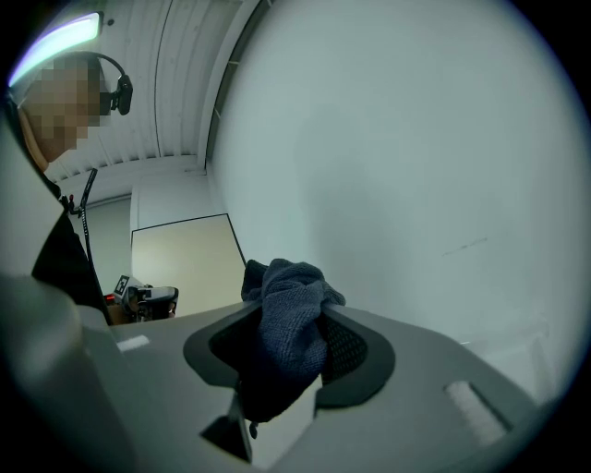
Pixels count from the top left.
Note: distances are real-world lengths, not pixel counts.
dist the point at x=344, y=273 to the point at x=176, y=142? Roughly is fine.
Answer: About 230 cm.
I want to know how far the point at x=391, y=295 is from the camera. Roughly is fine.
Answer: About 29 cm.
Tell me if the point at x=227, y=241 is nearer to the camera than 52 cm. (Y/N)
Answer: N.
